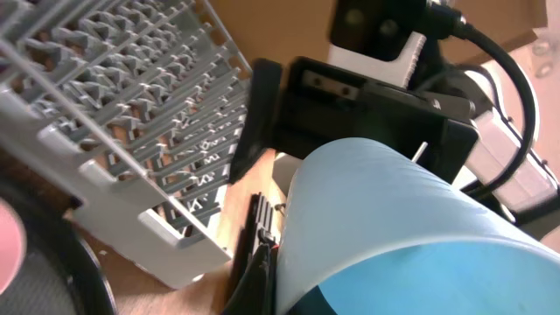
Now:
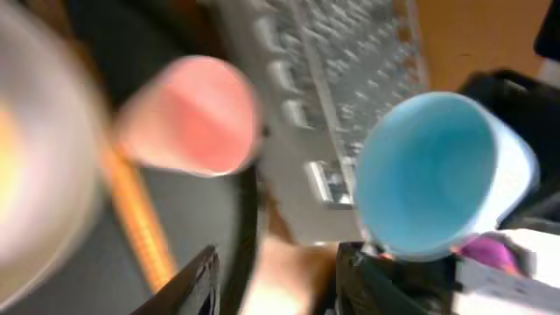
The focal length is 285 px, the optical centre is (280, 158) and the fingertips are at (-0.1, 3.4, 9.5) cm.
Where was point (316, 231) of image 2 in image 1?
[186, 270]
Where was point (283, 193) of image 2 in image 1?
[130, 253]
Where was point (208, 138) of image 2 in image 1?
out of view
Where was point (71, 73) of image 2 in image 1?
out of view
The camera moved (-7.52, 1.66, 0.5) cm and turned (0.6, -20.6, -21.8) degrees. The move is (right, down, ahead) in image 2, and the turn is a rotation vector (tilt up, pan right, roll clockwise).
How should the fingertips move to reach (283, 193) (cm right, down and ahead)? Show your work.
Match in image 1: (130, 253)
Lens distortion: small
With the camera's turn undone = (130, 253) rotated by (-0.6, 20.6, 21.8) degrees = (221, 207)
Parallax in x = 221 - 283 = -62 px
Pixels from centre = 221 - 280 = -59 px
Depth = (focal length · move right - pixels from centre · move ahead) / parallax = (285 · (-7.52) - (-59) · 0.5) / (-62) = (-2143.2 - (-29.5)) / (-62) = -2113.7 / (-62) = 34.1 cm
Right of the camera = (x - centre x) · depth / focal length = (283 - 280) · 34.1 / 285 = 0.4 cm
Down from the camera = (y - centre y) · depth / focal length = (193 - 158) · 34.1 / 285 = 4.2 cm
From the fingertips = (right, down, depth) - fingertips = (0.4, 4.2, 34.1) - (-0.1, 3.4, 9.5) = (0.5, 0.8, 24.6) cm
Between the fingers? no
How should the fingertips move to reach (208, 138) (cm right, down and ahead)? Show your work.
Match in image 1: out of view, so can't triangulate
Depth by eye ≈ 19.1 cm
Right of the camera = (x - centre x) · depth / focal length = (208 - 280) · 19.1 / 285 = -4.8 cm
Down from the camera = (y - centre y) · depth / focal length = (138 - 158) · 19.1 / 285 = -1.3 cm
From the fingertips = (right, down, depth) - fingertips = (-4.8, -1.3, 19.1) - (-0.1, 3.4, 9.5) = (-4.7, -4.7, 9.6) cm
Between the fingers? no
